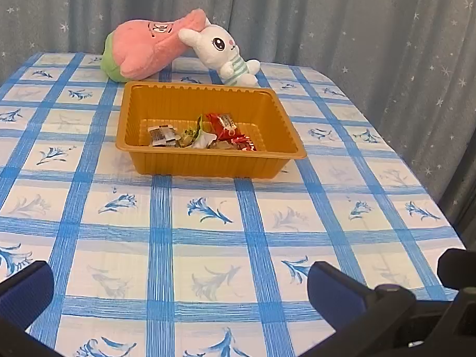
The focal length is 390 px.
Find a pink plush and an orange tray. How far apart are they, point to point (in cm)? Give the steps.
Pink plush: at (140, 48), depth ≈ 76.0 cm
Orange tray: at (149, 104), depth ≈ 67.9 cm
Difference in the image plane ≈ 13.4 cm
Depth difference = 76.0 − 67.9 = 8.1 cm
Straight-line distance = √(difference in the image plane² + depth difference²) = √(13.4² + 8.1²) = 15.7 cm
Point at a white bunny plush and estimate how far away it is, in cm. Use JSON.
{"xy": [216, 48], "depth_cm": 75.4}
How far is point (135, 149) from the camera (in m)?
0.514
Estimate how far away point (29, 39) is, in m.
0.992
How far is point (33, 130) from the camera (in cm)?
64.0
